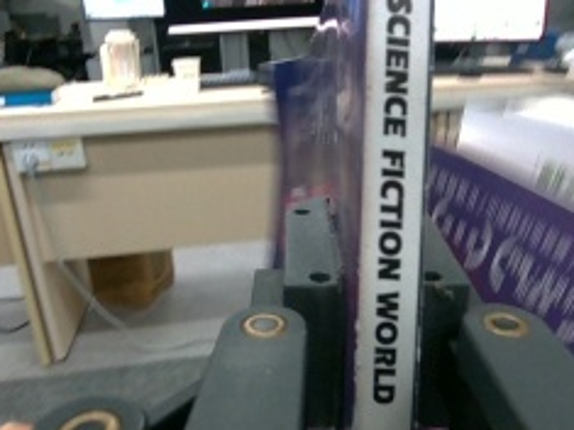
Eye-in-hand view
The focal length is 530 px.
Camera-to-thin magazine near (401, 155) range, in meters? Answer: 0.07 m
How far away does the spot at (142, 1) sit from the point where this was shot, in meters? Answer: 3.64 m
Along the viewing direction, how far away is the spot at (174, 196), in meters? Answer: 1.46 m
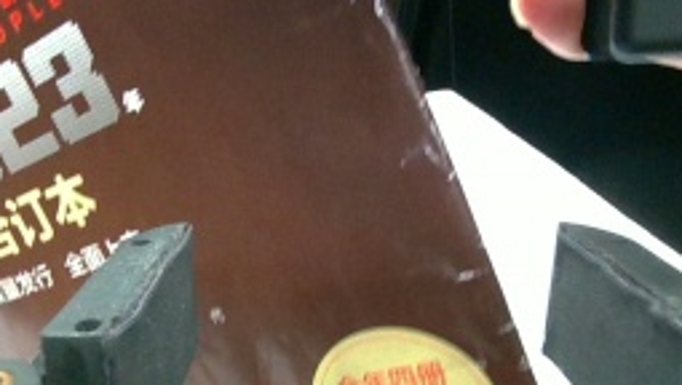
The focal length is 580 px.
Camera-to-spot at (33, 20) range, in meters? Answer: 0.13 m
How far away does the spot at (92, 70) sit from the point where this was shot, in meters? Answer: 0.13 m
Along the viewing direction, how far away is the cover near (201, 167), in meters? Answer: 0.13 m
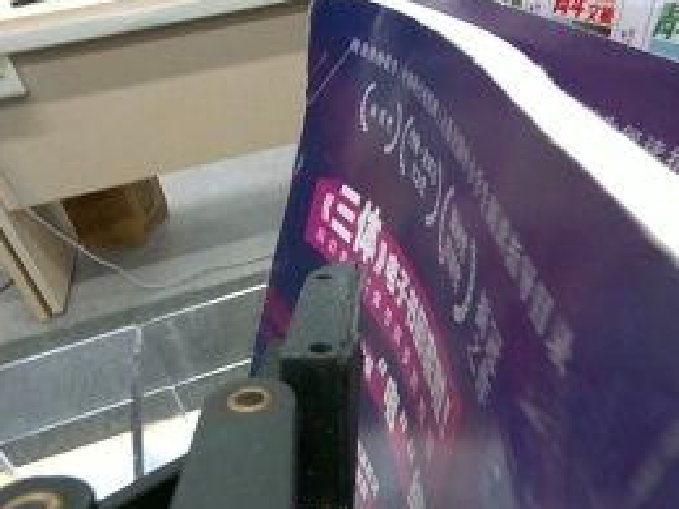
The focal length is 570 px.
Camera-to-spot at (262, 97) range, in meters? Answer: 1.43 m
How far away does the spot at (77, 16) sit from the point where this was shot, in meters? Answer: 1.24 m
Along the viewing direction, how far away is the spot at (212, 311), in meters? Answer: 0.26 m
